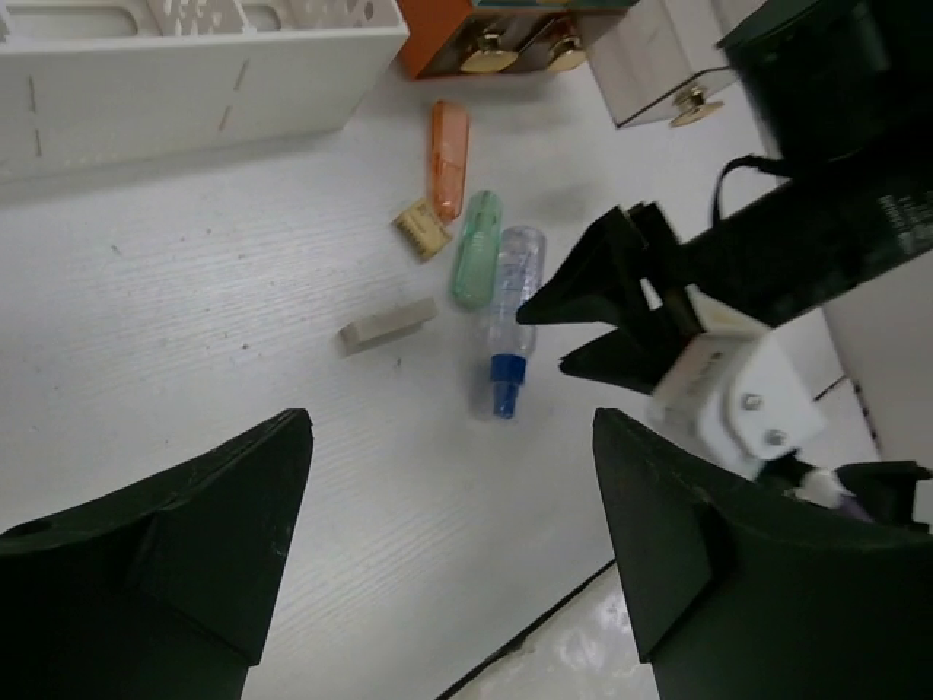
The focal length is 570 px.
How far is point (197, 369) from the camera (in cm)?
27.9
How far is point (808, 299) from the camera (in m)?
0.243
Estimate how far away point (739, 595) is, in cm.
6.8
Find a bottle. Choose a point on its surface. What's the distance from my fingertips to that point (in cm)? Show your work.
Where the fingertips would meet: pixel (448, 420), depth ≈ 14.9 cm
Bottle: pixel (519, 270), depth ≈ 37.6 cm
Forward = object depth - fingertip depth = 37.6 - 14.9 = 22.7 cm
Right of the fingertips ≈ 3.8 cm
Down from the fingertips ≈ -7.4 cm
Total distance = √(forward² + right² + down²) = √(22.7² + 3.8² + (-7.4)²) = 24.2 cm
